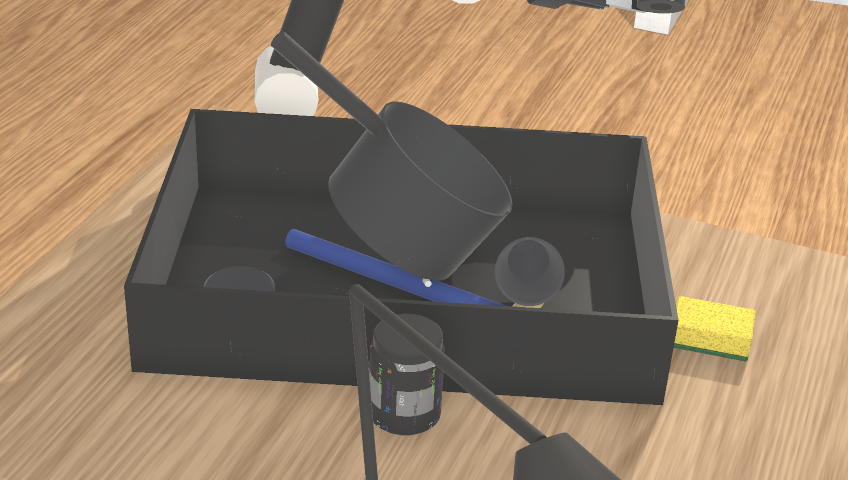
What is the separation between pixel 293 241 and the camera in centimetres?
179.2

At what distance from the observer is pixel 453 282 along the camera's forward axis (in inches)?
69.51

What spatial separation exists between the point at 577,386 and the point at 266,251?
0.458 meters

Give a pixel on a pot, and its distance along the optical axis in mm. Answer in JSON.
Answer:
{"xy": [400, 189], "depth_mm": 1642}

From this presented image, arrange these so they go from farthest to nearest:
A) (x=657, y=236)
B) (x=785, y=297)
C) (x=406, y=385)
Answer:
(x=785, y=297), (x=657, y=236), (x=406, y=385)

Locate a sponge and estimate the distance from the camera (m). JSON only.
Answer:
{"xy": [714, 328], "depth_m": 1.657}

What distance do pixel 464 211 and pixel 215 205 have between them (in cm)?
40.4

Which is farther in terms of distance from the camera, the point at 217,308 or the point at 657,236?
the point at 657,236

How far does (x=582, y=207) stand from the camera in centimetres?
191.5

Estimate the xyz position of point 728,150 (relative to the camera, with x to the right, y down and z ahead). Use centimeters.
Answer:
(85.0, -25.0, 395.5)

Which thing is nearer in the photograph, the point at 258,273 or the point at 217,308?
the point at 217,308

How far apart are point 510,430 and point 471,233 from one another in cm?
25.7

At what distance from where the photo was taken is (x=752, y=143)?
399.4 cm

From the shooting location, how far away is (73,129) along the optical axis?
3.889 meters

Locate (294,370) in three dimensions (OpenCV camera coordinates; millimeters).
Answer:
(-145, 146, 1587)

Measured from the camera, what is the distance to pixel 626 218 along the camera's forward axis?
190.6 centimetres

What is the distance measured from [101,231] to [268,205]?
22.1 centimetres

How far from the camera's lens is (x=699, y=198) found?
373.6 centimetres

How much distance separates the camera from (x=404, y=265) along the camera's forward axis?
1.682m
